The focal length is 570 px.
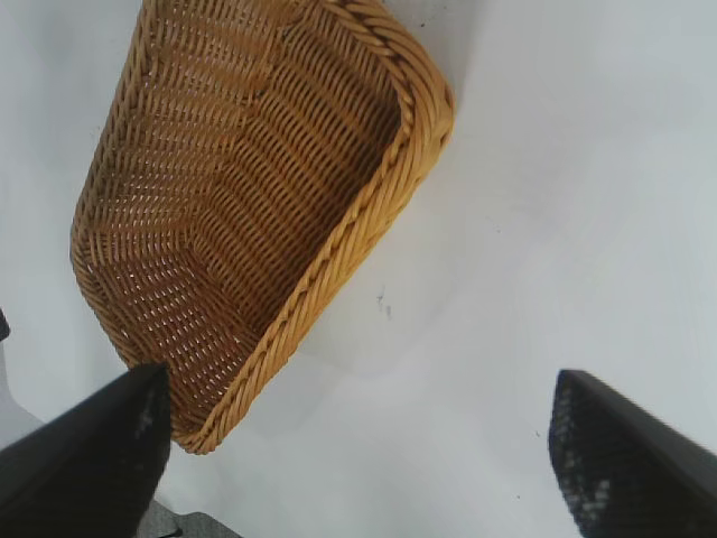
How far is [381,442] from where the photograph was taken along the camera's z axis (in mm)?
366

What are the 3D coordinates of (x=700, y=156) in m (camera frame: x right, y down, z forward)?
(0.142, -0.045, 0.240)

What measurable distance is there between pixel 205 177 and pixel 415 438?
22.0cm

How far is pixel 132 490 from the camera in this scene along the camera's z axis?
10.1 centimetres

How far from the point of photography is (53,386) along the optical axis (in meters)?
0.643

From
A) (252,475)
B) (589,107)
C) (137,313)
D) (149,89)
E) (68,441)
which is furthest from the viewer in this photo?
(252,475)

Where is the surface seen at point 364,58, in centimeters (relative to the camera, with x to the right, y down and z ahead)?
(0.1, -11.2, 31.1)

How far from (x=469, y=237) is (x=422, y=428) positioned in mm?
124

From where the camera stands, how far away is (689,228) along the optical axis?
0.246 m

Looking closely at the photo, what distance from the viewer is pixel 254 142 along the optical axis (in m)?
0.372

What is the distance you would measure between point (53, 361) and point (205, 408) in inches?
14.63

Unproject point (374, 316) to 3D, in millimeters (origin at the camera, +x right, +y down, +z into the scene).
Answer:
(7, 33, 347)

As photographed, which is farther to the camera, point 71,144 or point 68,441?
point 71,144

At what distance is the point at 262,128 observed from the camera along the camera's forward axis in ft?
1.200

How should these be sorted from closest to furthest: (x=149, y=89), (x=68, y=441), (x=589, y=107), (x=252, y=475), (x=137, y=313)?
(x=68, y=441)
(x=589, y=107)
(x=149, y=89)
(x=137, y=313)
(x=252, y=475)

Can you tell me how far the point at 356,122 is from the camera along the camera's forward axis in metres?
0.323

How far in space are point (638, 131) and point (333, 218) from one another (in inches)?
6.72

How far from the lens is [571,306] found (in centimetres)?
27.9

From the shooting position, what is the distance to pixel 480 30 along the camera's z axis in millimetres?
282

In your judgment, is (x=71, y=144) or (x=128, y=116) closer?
(x=128, y=116)

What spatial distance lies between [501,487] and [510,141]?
190 mm

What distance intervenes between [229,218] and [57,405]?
39.9 centimetres

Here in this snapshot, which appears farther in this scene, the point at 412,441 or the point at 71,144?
the point at 71,144
